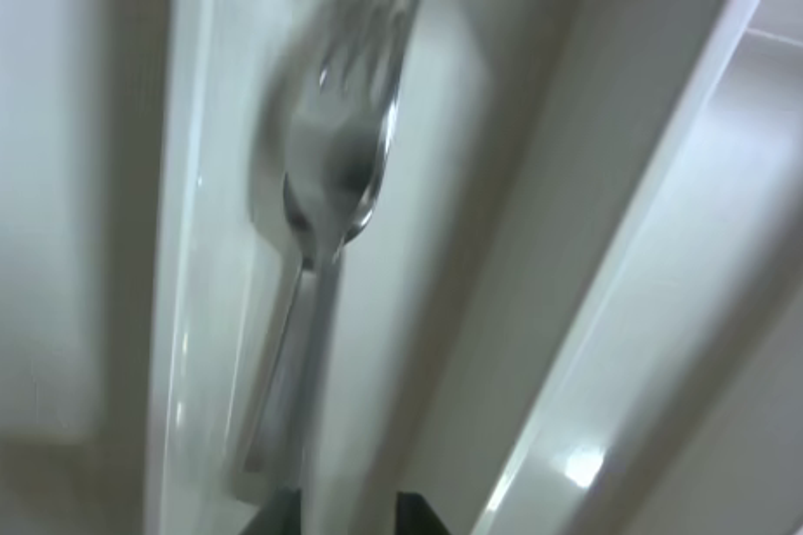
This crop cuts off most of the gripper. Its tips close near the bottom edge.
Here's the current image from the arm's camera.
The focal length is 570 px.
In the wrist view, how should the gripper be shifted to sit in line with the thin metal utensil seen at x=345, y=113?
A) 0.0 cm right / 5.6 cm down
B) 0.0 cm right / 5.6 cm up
B
